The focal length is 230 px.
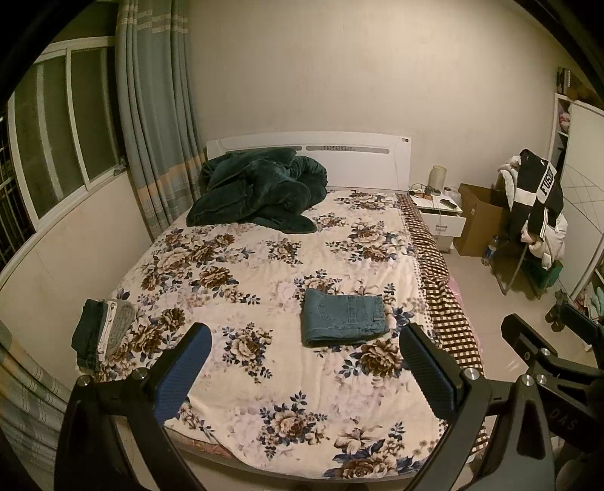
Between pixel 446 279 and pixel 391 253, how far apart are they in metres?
0.319

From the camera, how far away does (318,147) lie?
5.998 ft

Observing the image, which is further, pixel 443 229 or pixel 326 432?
pixel 443 229

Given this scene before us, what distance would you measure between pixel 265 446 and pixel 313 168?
1.813 meters

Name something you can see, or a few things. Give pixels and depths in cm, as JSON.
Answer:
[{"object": "white headboard", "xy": [340, 151], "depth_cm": 181.2}, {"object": "dark green blanket", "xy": [256, 190], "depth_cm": 137.0}, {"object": "nightstand", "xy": [440, 213], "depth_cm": 161.8}, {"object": "floral bedspread", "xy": [264, 264], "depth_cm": 111.9}]

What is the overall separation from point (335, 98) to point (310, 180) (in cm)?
77.9

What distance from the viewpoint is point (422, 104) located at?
1489 millimetres

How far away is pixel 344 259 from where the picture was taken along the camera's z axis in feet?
3.665

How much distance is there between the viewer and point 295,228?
4.396 feet

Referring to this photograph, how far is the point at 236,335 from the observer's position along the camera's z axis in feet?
2.660

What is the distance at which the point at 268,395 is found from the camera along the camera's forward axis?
643 mm

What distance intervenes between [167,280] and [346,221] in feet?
3.623

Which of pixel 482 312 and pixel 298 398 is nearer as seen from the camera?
pixel 298 398

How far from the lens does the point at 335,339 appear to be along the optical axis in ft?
2.472

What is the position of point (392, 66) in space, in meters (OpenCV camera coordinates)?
(0.757, -1.591, 1.346)

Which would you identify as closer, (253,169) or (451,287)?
(451,287)

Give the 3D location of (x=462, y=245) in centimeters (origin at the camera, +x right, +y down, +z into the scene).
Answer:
(154.3, -9.8, 185.0)

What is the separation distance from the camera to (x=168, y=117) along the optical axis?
141.0 centimetres
